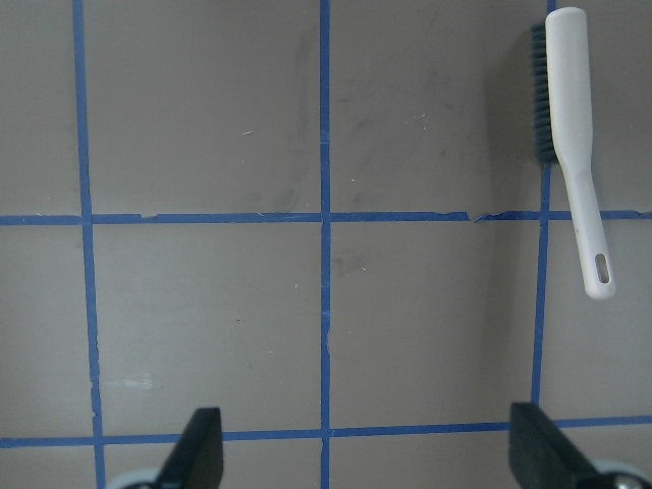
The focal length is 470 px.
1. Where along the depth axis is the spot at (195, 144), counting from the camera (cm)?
48.0 cm
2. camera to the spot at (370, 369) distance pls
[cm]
51.9 cm
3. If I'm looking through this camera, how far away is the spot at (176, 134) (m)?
0.478 m
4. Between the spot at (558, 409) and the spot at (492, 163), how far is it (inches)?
11.4 in
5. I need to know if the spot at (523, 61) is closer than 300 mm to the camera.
no
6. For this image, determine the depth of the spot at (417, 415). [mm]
529 mm
